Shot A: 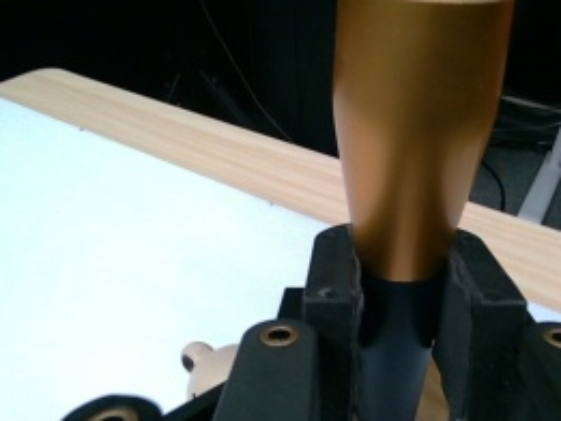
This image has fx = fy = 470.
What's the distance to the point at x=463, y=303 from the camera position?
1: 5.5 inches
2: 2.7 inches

2

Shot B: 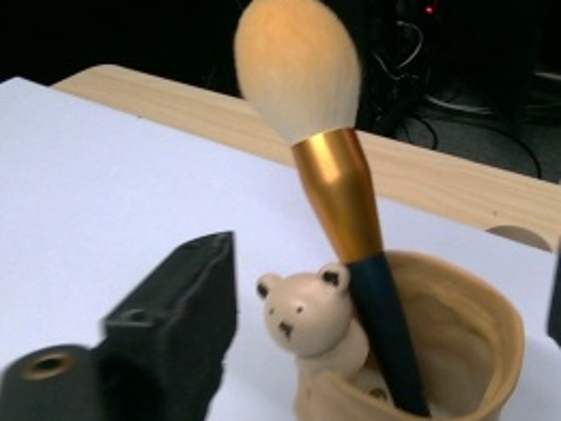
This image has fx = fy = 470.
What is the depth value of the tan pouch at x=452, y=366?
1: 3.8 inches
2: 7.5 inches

2

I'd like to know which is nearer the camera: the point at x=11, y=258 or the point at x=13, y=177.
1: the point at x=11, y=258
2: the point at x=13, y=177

1

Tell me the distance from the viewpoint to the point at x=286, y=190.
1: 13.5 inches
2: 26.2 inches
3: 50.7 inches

1

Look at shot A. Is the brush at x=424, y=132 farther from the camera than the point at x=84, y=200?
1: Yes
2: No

2

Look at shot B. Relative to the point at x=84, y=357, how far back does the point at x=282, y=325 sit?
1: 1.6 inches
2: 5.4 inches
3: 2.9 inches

3

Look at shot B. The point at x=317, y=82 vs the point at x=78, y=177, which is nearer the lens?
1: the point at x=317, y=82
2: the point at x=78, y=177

1

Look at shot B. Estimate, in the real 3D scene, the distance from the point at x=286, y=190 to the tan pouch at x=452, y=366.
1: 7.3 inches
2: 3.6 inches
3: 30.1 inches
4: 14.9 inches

1

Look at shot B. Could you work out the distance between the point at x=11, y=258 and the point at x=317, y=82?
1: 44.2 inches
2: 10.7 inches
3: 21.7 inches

2

